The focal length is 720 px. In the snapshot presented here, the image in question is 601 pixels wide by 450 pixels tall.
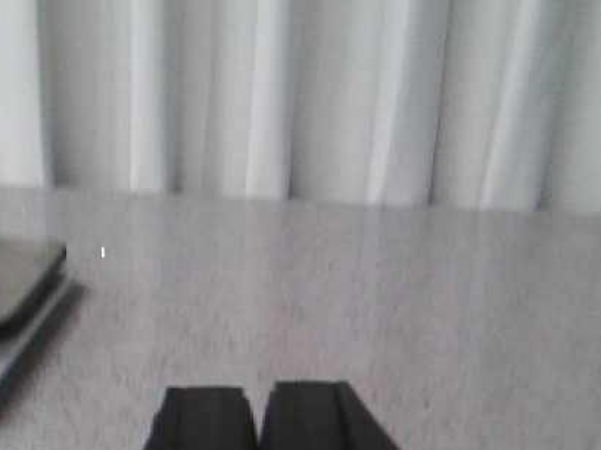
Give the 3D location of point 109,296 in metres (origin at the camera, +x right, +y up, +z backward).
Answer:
(-0.139, -0.052, -0.520)

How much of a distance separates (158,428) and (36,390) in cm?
32.8

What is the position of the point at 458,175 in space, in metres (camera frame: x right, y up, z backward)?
(0.175, 0.055, -0.829)

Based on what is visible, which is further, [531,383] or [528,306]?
[528,306]

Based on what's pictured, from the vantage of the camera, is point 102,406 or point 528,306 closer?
point 102,406

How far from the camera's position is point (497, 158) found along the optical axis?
818mm

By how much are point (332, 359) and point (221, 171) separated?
405mm

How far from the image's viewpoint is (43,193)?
2.518ft

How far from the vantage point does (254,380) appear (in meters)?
0.422

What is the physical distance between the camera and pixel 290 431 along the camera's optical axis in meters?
0.097

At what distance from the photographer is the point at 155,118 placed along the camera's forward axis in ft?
2.574

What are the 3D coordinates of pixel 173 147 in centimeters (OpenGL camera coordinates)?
(-14.3, 8.7, -80.5)

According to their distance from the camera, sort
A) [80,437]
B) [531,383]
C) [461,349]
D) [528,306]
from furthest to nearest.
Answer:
[528,306], [461,349], [531,383], [80,437]

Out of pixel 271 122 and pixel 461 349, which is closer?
pixel 461 349

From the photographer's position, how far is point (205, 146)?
811mm

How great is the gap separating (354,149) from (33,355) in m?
0.475

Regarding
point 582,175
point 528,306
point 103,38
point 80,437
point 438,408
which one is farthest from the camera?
point 582,175

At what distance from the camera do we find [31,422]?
14.20 inches

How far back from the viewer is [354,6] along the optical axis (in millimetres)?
765

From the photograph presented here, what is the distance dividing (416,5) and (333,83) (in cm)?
11.3

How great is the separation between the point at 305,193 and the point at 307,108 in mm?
96

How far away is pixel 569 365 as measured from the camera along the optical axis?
18.60 inches

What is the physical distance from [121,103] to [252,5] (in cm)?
17.8
